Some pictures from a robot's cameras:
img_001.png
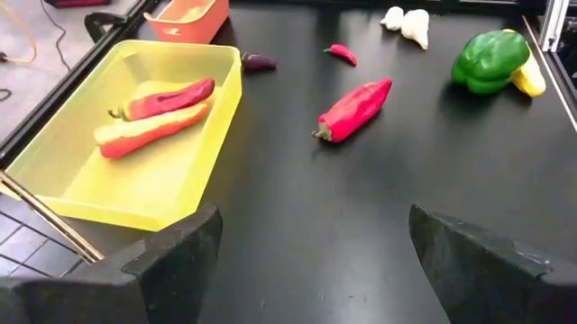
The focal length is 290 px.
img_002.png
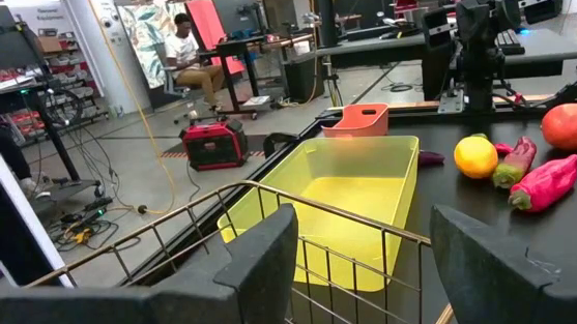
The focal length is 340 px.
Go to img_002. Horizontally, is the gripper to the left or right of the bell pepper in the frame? Left.
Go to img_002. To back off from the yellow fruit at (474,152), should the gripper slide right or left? Left.
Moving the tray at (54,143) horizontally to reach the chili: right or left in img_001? Right.
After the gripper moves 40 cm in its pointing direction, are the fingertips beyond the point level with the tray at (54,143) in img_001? Yes.
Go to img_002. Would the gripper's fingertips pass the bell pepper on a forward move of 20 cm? No.
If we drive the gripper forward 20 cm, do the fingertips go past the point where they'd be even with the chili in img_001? No.
